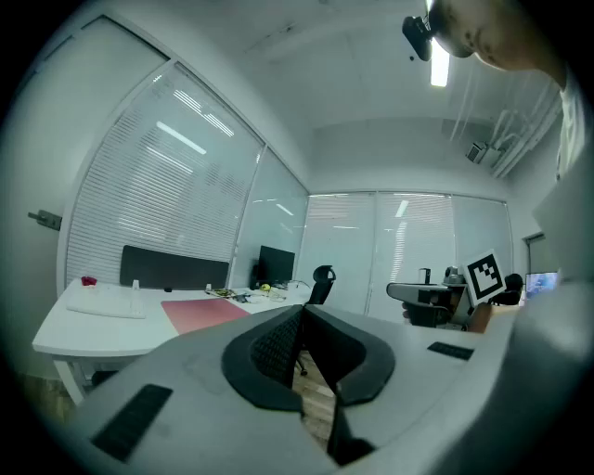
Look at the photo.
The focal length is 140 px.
Q: the depth at the pink strip at [200, 314]?
A: 23.2 in
Q: Say the depth of pixel [254, 143].
A: 51.1 in
Q: What's the distance to pixel [247, 326] from the camera position?
A: 2.8 in
Q: Between pixel [212, 121] and the pink strip at [200, 314], what's the distance?
A: 55.5 in
Q: Is pixel [240, 251] nearer to the camera than pixel [218, 202], or the other way round?
A: Pixel [218, 202]
